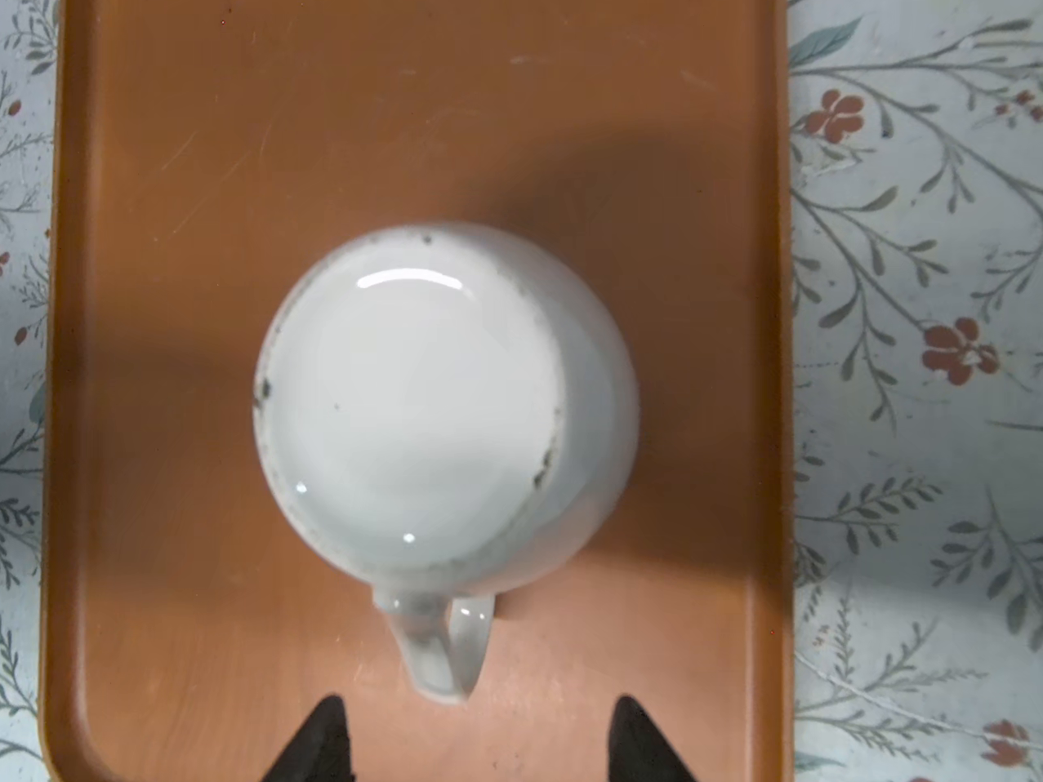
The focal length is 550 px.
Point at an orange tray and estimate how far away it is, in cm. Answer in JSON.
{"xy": [232, 105], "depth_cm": 21.6}
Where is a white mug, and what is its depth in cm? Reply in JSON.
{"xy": [444, 410], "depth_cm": 8.4}
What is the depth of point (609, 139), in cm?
18.2
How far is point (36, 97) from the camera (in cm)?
24.5
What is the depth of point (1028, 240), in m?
0.16
